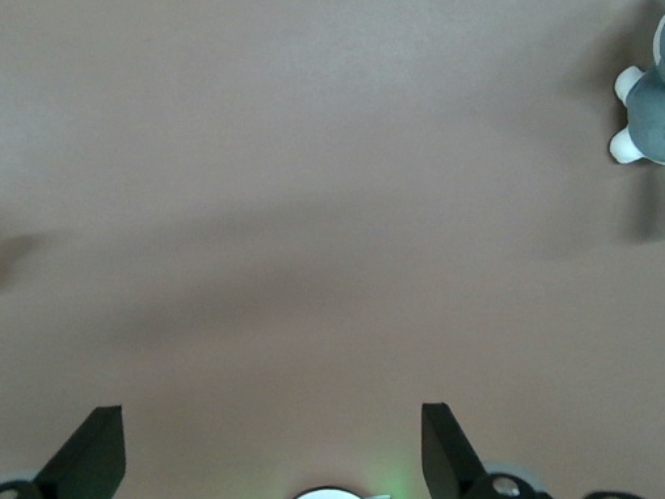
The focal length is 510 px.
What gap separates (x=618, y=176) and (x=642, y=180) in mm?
30

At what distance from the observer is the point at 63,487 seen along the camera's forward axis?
11.3 centimetres

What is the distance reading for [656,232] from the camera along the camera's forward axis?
653 millimetres

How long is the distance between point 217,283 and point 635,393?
22.99 inches

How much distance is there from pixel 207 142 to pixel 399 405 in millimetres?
437

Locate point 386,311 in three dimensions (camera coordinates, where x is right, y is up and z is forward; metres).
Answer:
(0.070, -0.080, 0.675)

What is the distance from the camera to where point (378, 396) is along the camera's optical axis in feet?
2.323

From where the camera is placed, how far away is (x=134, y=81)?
0.590 meters

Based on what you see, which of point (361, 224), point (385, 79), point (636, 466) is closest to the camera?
point (385, 79)

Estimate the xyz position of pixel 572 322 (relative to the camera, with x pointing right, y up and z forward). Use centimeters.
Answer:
(31.5, -9.6, 68.4)

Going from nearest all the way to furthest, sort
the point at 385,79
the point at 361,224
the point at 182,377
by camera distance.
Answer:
the point at 385,79 → the point at 361,224 → the point at 182,377

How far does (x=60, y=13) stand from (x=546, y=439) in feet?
2.754

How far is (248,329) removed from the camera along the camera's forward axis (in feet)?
2.226

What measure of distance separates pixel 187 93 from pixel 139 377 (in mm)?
390

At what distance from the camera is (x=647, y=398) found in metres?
0.716

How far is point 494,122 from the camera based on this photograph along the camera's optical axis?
24.11 inches

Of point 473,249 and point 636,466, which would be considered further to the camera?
point 636,466

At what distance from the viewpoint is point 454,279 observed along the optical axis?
2.182ft

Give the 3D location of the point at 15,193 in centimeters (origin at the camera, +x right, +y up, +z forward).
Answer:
(-40.7, 7.2, 62.2)

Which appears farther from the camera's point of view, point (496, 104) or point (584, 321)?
point (584, 321)

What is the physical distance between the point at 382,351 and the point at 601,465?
359mm

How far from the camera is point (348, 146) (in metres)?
0.616

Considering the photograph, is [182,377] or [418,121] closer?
[418,121]
